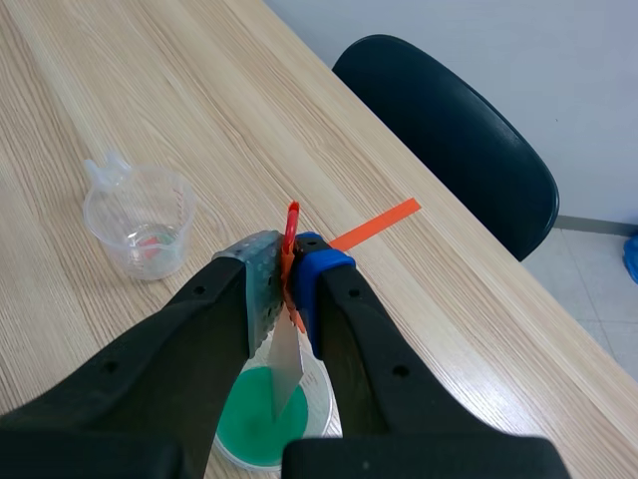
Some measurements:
proximity winner the point at 281,87 vs the point at 491,35: the point at 281,87
proximity winner the point at 213,458 vs the point at 374,137: the point at 213,458
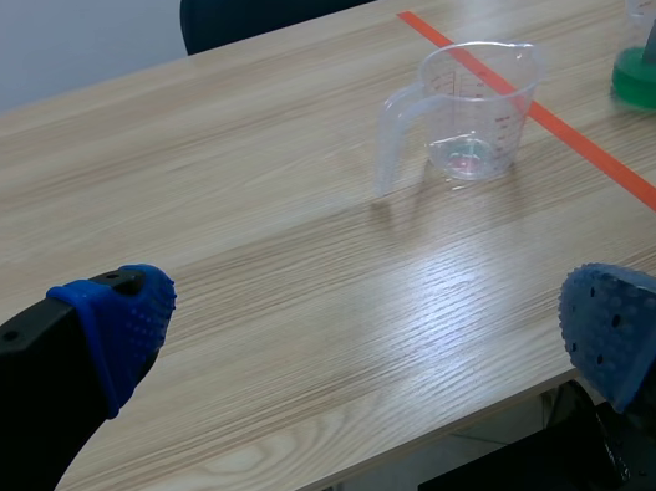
proximity winner the point at 228,211 vs the point at 459,16: the point at 228,211
proximity winner the point at 459,249 vs the point at 229,123: the point at 459,249
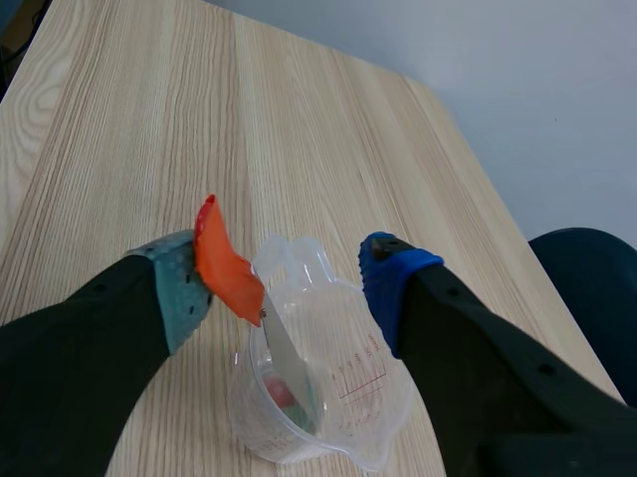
proximity winner the point at 449,416 vs the point at 278,41: the point at 449,416
proximity winner the point at 114,54 vs the point at 57,353: the point at 57,353
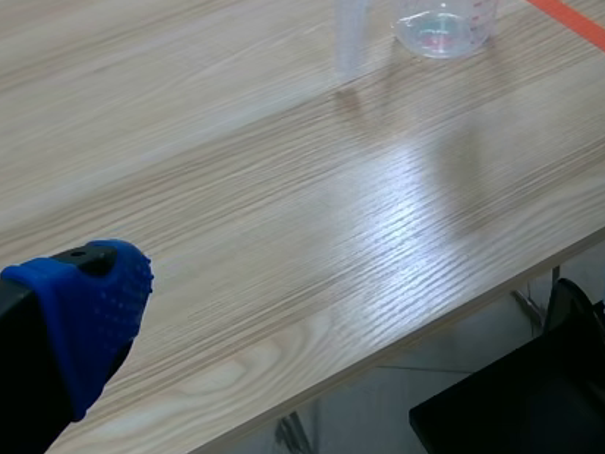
proximity winner the point at 394,50 vs the point at 402,365: the point at 394,50
proximity winner the point at 38,255 vs the point at 375,447: the point at 38,255
